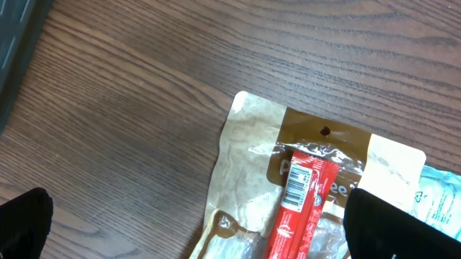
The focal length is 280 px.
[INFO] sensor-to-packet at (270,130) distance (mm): 233
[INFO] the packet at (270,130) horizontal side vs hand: right
